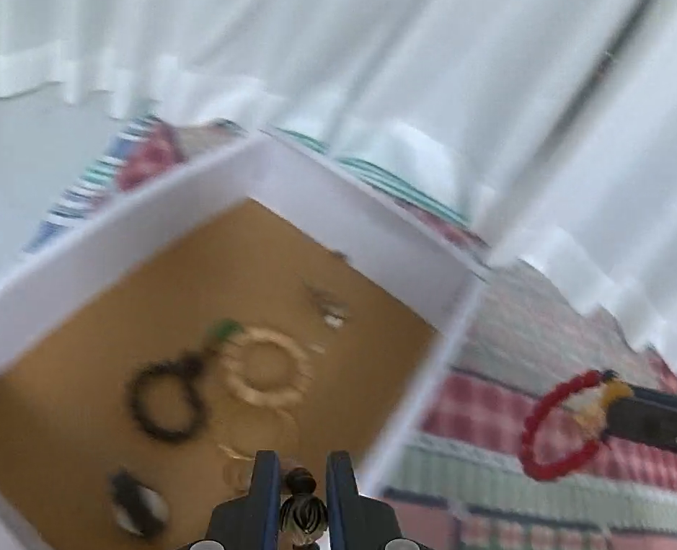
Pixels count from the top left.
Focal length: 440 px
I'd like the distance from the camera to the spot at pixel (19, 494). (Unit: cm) That's 24 cm.
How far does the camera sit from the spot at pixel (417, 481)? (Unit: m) 0.38 m or so.
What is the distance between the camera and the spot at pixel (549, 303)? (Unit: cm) I'd say 66 cm.
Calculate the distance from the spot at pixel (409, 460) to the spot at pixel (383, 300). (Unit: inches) Roughly 8 in in a straight line.
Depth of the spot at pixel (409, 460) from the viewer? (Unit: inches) Estimated at 15 in.
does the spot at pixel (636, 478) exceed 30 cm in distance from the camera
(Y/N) Y.
